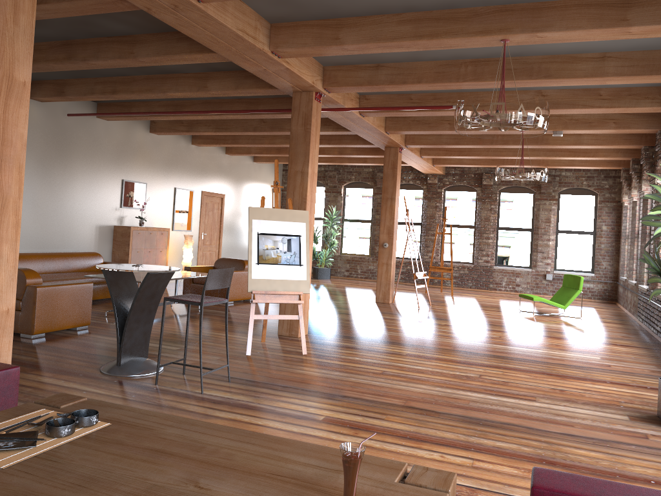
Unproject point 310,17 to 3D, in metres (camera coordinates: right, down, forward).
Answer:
(-0.19, -1.97, 5.52)

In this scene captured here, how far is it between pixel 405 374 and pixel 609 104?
447 centimetres

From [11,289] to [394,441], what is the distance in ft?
8.22

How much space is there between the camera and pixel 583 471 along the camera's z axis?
135 inches

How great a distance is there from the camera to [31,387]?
4410 mm

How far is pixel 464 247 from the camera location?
1565cm

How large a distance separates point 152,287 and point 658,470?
158 inches

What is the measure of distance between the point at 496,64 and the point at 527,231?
9.54 metres

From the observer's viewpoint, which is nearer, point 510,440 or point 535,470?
point 535,470

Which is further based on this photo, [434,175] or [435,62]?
[434,175]

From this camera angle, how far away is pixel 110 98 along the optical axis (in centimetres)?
853

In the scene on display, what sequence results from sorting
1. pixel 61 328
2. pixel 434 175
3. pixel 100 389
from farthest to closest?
pixel 434 175, pixel 61 328, pixel 100 389

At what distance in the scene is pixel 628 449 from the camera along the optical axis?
12.6 feet

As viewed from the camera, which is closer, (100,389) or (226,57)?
(100,389)

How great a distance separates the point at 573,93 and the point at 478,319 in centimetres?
411

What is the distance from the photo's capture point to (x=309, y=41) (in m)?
5.59

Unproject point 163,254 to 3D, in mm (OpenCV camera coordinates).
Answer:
(-3385, 674, 11599)

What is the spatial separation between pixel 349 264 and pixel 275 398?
12.2 meters

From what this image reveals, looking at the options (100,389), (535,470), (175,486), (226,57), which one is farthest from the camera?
(226,57)

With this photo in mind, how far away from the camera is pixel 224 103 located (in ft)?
30.5

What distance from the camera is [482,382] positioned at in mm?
5447

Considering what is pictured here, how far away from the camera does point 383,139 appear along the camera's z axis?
10427mm

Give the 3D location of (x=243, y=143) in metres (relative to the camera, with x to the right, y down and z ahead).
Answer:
(-1.91, -1.72, 12.51)
